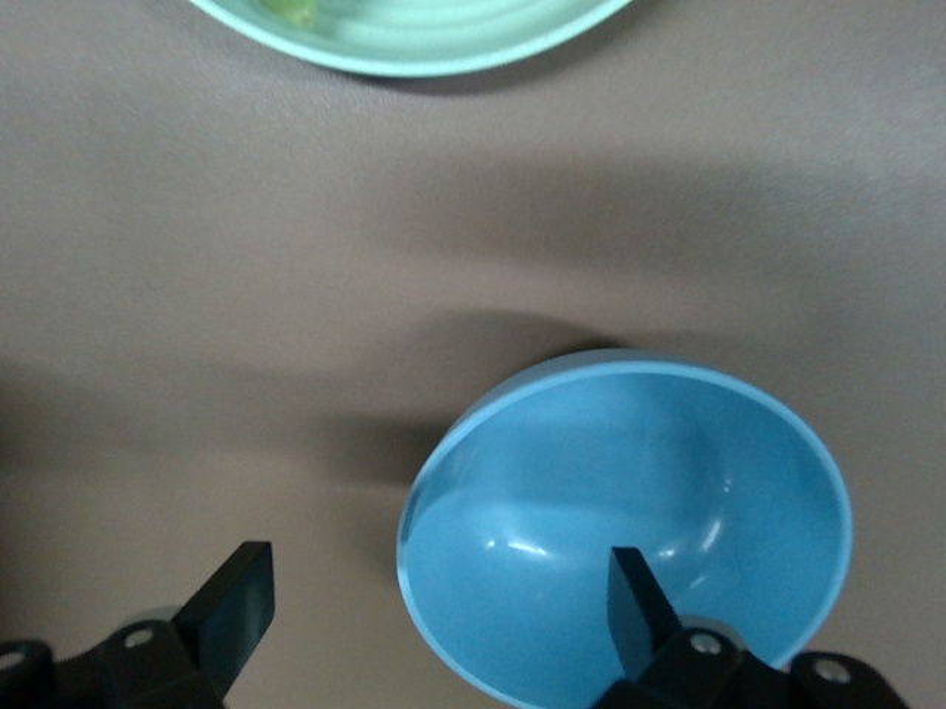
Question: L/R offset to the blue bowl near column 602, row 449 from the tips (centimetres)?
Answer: Right 5.7 cm.

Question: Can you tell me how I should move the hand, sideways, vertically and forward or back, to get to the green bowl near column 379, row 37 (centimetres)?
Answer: Left 1.8 cm, up 15.3 cm, forward 1.0 cm.

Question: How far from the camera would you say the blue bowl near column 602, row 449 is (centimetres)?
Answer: 21.5 cm.

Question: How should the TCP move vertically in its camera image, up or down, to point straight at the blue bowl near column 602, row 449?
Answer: Up.

